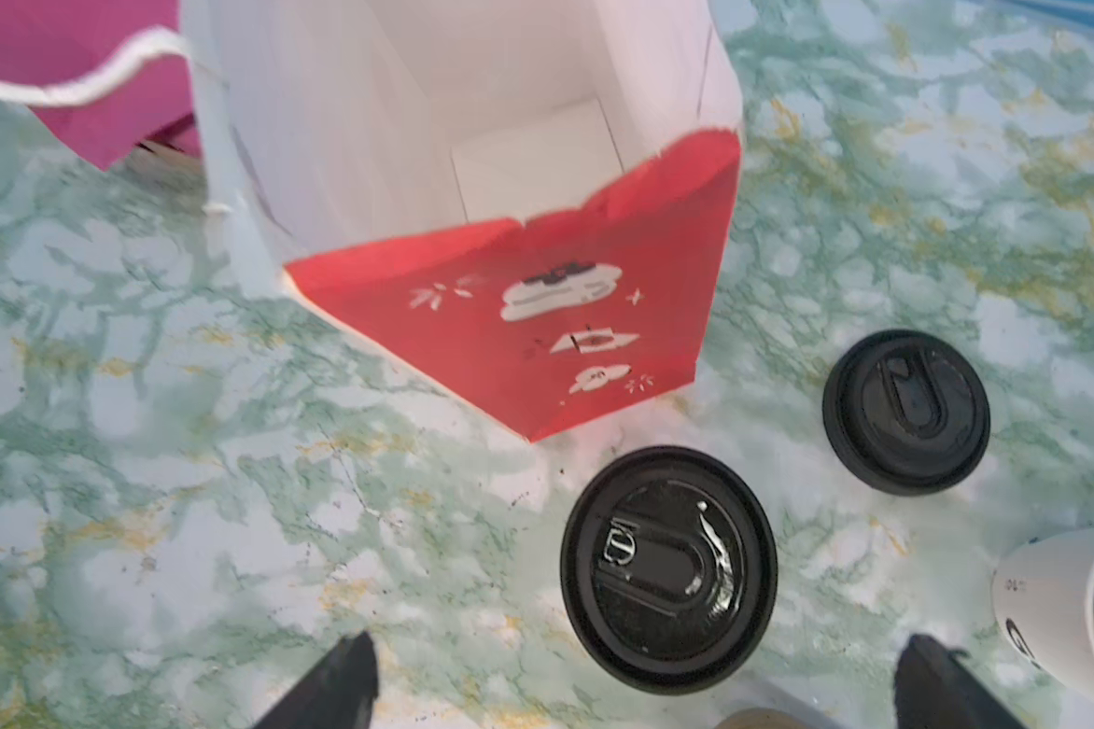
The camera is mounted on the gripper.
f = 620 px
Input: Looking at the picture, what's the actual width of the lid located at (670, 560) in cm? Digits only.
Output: 8.5
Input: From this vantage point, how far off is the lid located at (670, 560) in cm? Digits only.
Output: 24.3
